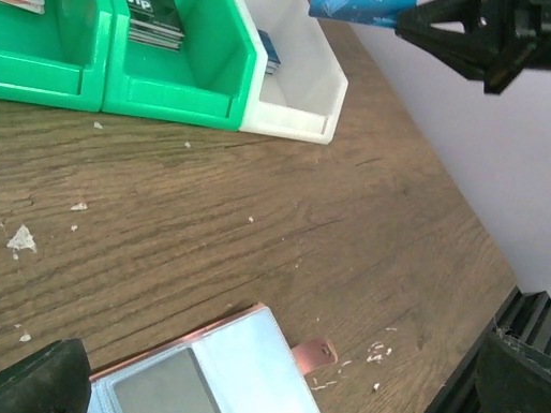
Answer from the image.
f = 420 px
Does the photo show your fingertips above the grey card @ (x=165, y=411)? Yes.
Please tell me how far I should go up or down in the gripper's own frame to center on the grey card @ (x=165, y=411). Move the gripper 13.3 centimeters down.
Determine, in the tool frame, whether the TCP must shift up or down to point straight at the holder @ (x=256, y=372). Shift down.
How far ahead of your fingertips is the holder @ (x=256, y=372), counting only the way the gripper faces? That'd be 13.6 centimeters.
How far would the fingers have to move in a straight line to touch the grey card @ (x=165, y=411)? 17.7 centimeters from the fingertips.
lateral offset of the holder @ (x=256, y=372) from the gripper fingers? Estimate: 1.7 centimeters left.
